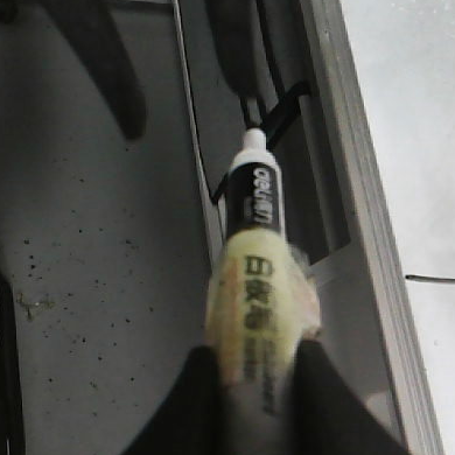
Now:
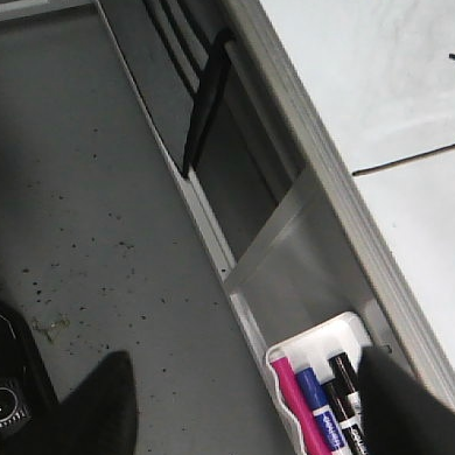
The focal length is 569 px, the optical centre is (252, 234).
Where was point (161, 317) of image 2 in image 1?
[145, 326]
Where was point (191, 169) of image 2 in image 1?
[223, 198]
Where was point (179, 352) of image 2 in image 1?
[152, 366]
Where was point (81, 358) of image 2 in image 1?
[54, 345]
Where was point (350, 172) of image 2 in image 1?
[404, 274]
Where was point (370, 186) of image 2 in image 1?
[421, 294]
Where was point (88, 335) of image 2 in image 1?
[68, 323]
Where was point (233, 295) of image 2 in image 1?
hidden
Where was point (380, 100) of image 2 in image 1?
out of view
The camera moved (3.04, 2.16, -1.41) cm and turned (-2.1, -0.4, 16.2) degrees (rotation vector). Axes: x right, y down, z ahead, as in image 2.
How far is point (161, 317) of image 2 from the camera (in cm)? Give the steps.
In image 1: (145, 326)
Lens distortion: small
Without the rotation = (145, 326) rotated by (2.1, 0.4, -16.2) degrees = (176, 330)
Parallax in x = 176 - 161 = 15 px
Pixels from centre = 176 - 252 = -76 px
Depth = (focal length * move right - pixels from centre * move ahead) / parallax = (569 * 3.04 - (-76) * (-1.41)) / 15 = (1729.76 - 107.16) / 15 = 1622.6 / 15 = 108.2 cm
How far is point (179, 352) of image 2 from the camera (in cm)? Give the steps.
In image 1: (152, 366)
Lens distortion: small
Without the rotation = (152, 366) rotated by (2.1, 0.4, -16.2) degrees = (194, 366)
Parallax in x = 194 - 179 = 15 px
Pixels from centre = 194 - 252 = -58 px
Depth = (focal length * move right - pixels from centre * move ahead) / parallax = (569 * 3.04 - (-58) * (-1.41)) / 15 = (1729.76 - 81.78) / 15 = 1647.98 / 15 = 109.9 cm
